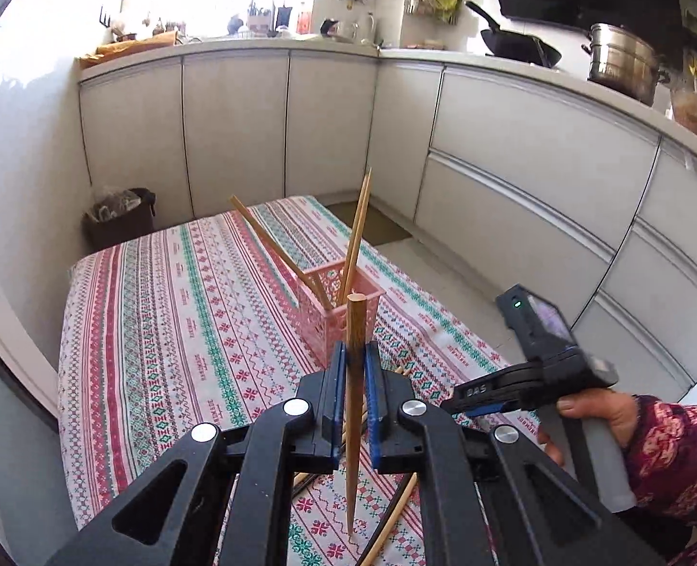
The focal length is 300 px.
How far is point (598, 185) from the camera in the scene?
0.497m

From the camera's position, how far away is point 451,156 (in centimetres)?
88.9

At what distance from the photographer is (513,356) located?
76.5 centimetres

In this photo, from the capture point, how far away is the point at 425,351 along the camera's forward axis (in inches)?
15.03

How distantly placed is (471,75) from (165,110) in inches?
39.68

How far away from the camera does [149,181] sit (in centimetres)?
86.3

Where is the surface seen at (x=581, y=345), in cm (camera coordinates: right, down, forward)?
(65.6, 18.1, 63.4)

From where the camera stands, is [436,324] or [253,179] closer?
[436,324]

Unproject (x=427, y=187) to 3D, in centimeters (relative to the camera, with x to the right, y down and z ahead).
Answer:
(29.1, -35.3, 103.7)

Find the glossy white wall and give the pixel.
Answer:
[30,155]

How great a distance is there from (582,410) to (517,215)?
0.741m

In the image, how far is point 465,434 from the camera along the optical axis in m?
0.072

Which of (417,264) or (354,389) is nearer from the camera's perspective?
(354,389)

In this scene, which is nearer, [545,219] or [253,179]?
[545,219]

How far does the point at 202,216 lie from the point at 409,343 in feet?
3.344

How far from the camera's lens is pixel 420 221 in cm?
112.1

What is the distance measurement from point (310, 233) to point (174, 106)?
0.743m

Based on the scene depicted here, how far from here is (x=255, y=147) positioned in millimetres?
1015
